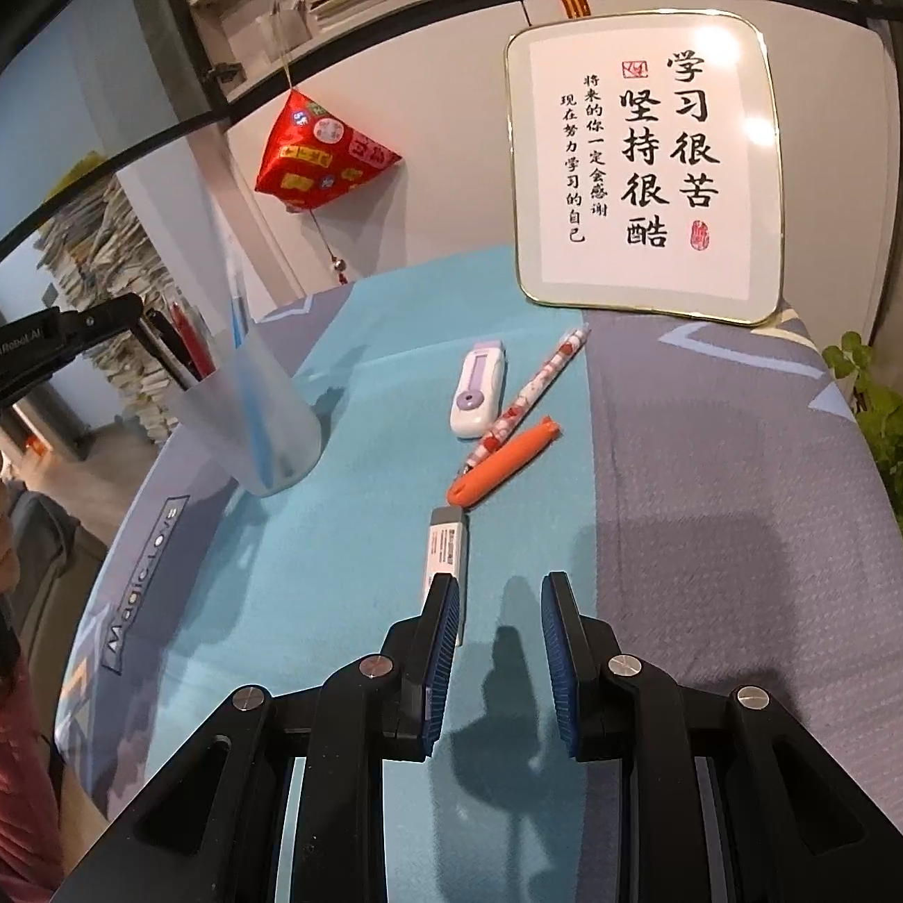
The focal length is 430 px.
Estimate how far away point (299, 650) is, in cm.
18.0
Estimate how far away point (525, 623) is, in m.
0.166
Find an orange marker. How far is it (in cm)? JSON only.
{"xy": [480, 481], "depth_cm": 20.6}
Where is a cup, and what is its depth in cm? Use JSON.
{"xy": [245, 412], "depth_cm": 21.2}
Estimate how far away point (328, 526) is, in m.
0.226
